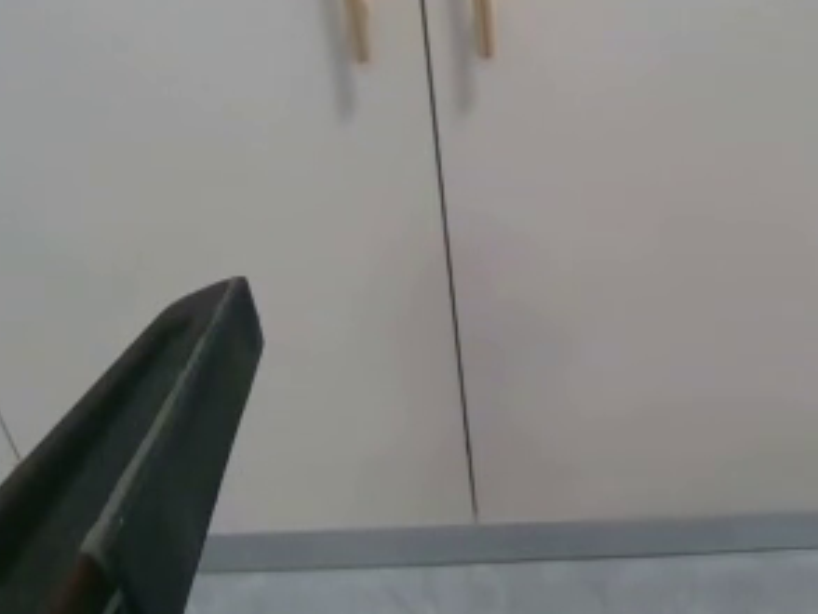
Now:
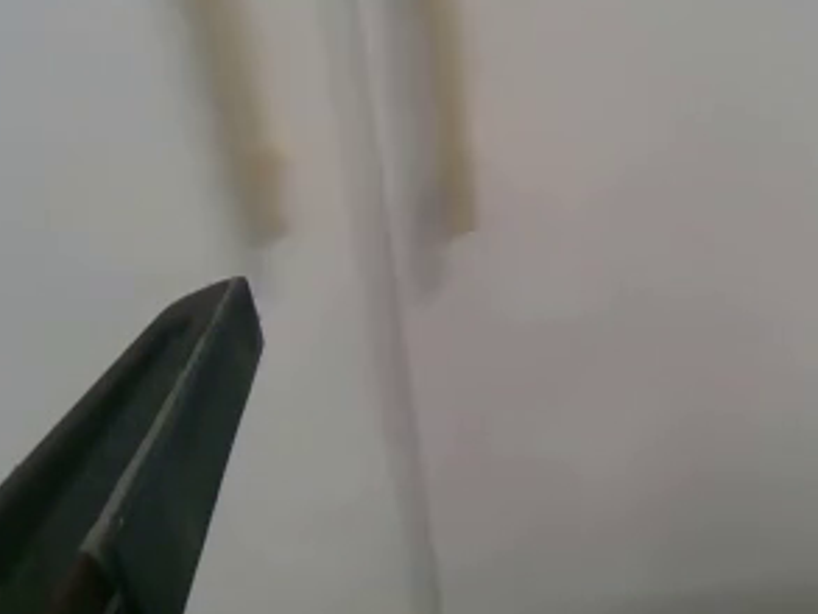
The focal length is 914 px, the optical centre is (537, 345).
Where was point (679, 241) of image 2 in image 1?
[623, 72]
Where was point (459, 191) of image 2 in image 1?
[480, 31]
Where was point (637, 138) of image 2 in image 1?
out of view
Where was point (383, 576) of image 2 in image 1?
[423, 335]
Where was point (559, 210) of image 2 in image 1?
[544, 48]
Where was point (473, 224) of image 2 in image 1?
[489, 56]
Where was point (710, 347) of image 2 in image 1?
[647, 153]
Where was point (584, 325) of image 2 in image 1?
[562, 133]
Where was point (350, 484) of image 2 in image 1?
[403, 255]
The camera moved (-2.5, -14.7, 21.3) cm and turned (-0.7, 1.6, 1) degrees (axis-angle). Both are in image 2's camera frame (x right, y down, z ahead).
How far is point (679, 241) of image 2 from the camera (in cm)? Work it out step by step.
Match in image 1: (623, 72)
Lens distortion: small
Without the rotation = (623, 72) rotated by (0.7, -1.6, -1) degrees = (593, 59)
Disparity in y = 59 - 241 = -182 px
Pixels from centre = 59 - 345 = -286 px
Depth = (focal length × move down - pixels from centre × move ahead) / disparity = (914 × (-14.7) - (-286) × 21.3) / (-182) = (-13435.8 - (-6091.8)) / (-182) = -7344 / (-182) = 40.4 cm
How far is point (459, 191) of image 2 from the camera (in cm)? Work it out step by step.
Match in image 1: (480, 31)
Lens distortion: small
Without the rotation = (480, 31) rotated by (0.7, -1.6, -1) degrees = (448, 19)
Disparity in y = 19 - 191 = -172 px
Pixels from centre = 19 - 345 = -326 px
Depth = (focal length × move down - pixels from centre × move ahead) / disparity = (914 × (-14.7) - (-326) × 21.3) / (-172) = (-13435.8 - (-6943.8)) / (-172) = -6492 / (-172) = 37.7 cm
